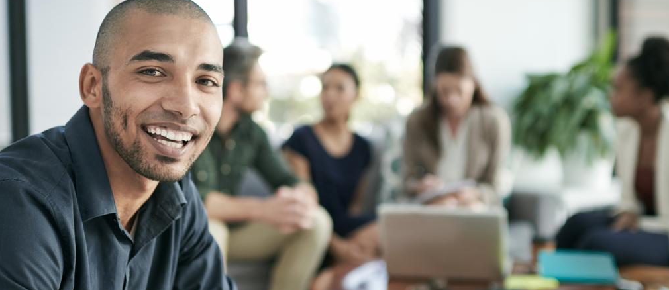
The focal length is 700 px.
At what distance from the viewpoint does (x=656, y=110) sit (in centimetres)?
260

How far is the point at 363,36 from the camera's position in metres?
4.38

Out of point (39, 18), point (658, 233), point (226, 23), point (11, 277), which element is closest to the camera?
point (11, 277)

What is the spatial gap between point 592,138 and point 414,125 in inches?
55.2

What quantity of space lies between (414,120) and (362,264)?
986 mm

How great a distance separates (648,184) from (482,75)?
1.79 meters

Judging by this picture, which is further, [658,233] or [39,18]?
[39,18]

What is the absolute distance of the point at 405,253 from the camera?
2.04m

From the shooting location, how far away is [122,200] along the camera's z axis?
3.43 ft

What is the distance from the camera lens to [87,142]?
3.21 feet

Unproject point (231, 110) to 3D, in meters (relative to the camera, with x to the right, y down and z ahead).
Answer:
(-0.40, -0.14, 2.75)

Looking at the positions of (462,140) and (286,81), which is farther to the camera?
(286,81)

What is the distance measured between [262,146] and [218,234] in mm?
467

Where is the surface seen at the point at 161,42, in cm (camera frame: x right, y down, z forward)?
(-23, -14, 94)

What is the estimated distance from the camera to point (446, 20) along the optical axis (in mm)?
4285

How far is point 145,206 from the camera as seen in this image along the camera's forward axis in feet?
3.53

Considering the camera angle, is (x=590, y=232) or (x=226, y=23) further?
(x=226, y=23)

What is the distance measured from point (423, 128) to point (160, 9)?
88.0 inches

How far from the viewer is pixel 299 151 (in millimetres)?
3125

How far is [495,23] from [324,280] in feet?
9.06

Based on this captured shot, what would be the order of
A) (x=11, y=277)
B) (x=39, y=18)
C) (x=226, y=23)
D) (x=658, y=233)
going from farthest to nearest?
(x=226, y=23)
(x=39, y=18)
(x=658, y=233)
(x=11, y=277)

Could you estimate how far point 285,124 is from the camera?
4290mm

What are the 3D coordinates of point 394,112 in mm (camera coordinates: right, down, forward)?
(389, -213, 4518)
